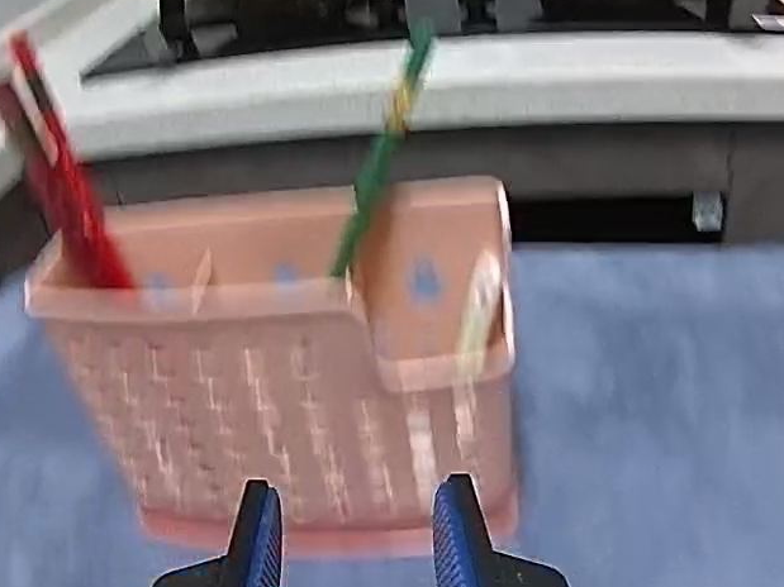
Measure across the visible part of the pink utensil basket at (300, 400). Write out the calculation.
Physical size ≈ 16.0 cm
Edges: (262, 193), (290, 549)
Apparent size = √((290 − 262)² + (549 − 193)²) = 357 px
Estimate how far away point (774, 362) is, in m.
0.391
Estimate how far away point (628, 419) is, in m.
0.381
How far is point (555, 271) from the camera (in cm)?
48.8
